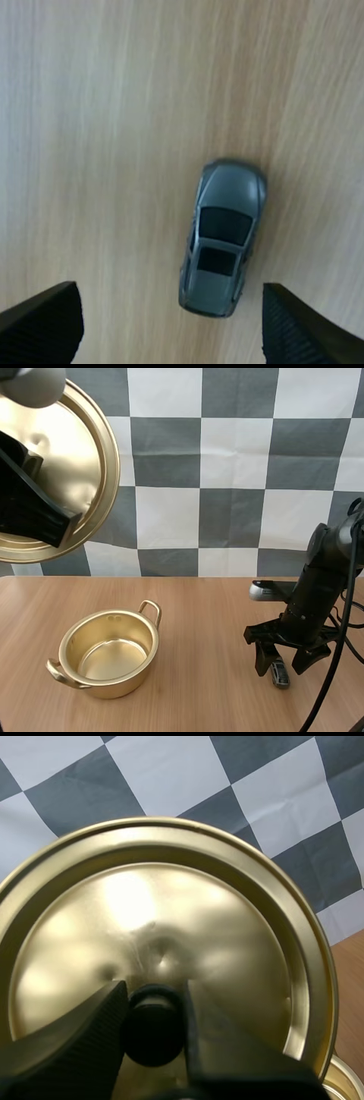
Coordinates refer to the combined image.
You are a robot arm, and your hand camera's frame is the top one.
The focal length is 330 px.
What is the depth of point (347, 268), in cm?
13.8
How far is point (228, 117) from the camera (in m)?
0.130
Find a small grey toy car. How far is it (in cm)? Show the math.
Pixel: (221, 237)
Edge pixels: (205, 315), (239, 161)
Size in pixels = sqrt((239 - 205)^2 + (315 - 161)^2) = 158 px
Actual size ≈ 6.4 cm
Distance from the camera = focal length * actual size / size in pixels = 330 * 6.4 / 158 = 13.4 cm
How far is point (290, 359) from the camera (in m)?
0.086
